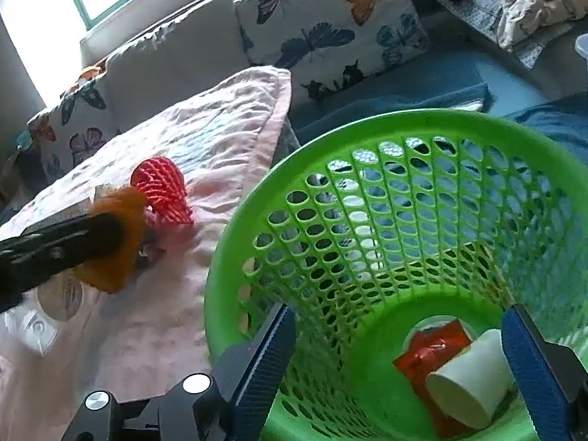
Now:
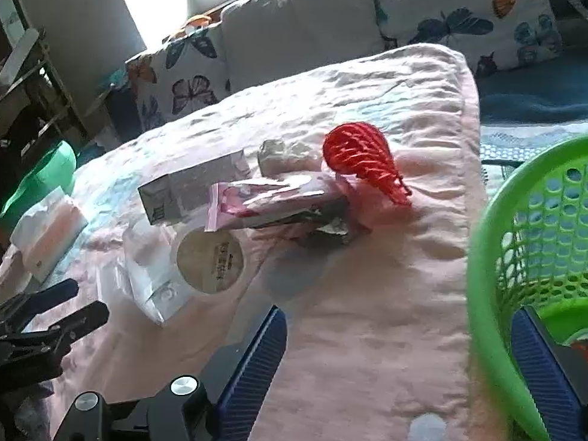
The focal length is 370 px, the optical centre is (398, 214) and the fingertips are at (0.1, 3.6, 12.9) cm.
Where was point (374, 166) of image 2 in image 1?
[154, 194]
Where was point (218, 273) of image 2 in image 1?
[66, 303]
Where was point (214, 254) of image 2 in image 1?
[62, 288]
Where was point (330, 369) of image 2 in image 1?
[131, 370]
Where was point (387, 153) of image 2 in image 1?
[172, 180]
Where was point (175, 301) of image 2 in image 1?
[46, 332]
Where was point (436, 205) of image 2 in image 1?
[209, 219]
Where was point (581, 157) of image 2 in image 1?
[344, 147]
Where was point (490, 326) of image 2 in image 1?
[217, 323]
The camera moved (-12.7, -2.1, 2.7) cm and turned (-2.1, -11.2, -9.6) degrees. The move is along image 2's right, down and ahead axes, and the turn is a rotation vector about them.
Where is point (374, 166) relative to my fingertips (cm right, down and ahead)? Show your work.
In image 1: (154, 194)
Lens distortion: too large to triangulate
Estimated depth: about 27.0 cm
Right of the camera = (x - centre x) * depth / focal length = (374 - 398) * 27.0 / 370 = -1.8 cm
Down from the camera = (y - centre y) * depth / focal length = (166 - 214) * 27.0 / 370 = -3.5 cm
Offset = (right, down, depth) - fingertips = (-1.8, -3.5, 27.0) - (0.1, 3.6, 12.9) = (-1.9, -7.1, 14.1) cm
Would the fingertips close on that exact spot? no
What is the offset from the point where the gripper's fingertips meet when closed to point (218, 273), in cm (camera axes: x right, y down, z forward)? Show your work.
In image 1: (66, 303)
Lens distortion: too large to triangulate
Estimated depth: about 26.4 cm
Right of the camera: about -14.1 cm
Down from the camera: about 4.6 cm
Offset = (right, down, depth) - fingertips = (-14.1, 4.6, 26.4) - (0.1, 3.6, 12.9) = (-14.2, 1.0, 13.5) cm
Would the fingertips close on that exact spot? no
